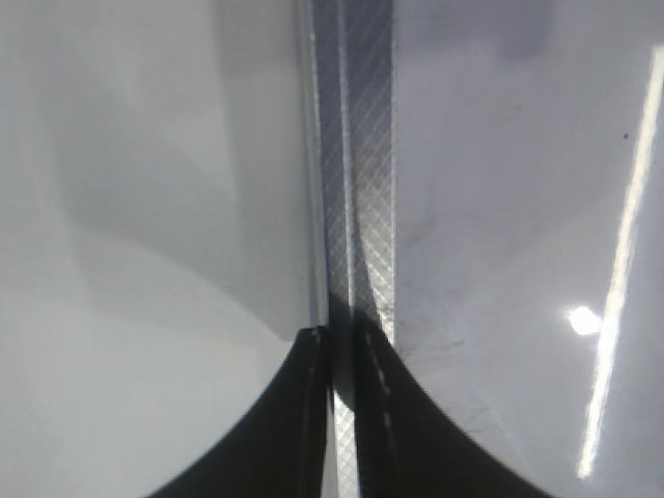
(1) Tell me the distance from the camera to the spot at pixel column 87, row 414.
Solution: 12.7 centimetres
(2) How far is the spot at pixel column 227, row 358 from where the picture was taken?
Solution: 12.9 centimetres
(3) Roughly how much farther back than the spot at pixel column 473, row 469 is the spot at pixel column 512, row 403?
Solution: 7.5 centimetres
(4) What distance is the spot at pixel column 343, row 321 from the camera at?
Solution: 11.6 centimetres
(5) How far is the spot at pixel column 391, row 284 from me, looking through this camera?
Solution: 11.8 centimetres
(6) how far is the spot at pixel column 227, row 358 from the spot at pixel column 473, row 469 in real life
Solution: 7.7 centimetres
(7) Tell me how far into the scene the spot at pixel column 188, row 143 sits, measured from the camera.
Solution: 10.7 centimetres
